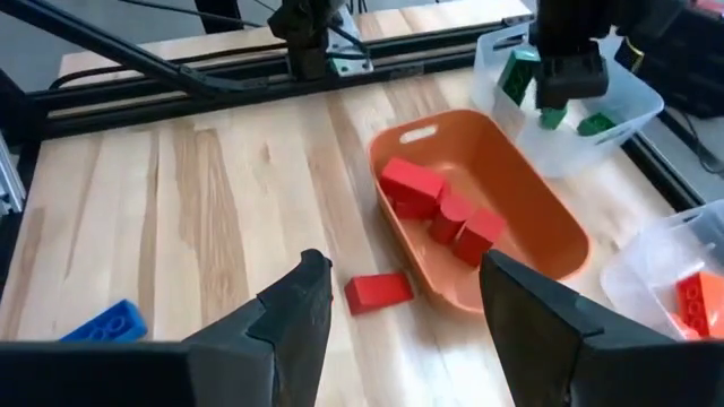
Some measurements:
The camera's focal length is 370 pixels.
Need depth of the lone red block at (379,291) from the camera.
35.4cm.
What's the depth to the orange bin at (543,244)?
36.8cm.
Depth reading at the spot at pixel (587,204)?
43.4cm.
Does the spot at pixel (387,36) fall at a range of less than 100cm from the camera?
Yep.
